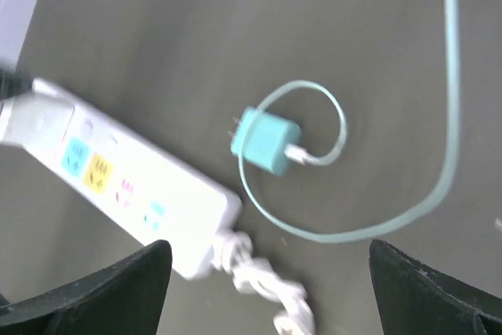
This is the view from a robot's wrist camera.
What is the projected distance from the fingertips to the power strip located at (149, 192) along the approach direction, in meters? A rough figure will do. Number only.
0.13

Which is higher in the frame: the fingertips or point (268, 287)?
the fingertips

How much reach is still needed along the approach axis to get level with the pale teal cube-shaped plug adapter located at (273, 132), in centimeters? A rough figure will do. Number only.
14

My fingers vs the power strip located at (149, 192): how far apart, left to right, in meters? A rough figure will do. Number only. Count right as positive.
-0.11

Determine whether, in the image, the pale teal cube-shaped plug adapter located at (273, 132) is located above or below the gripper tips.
above

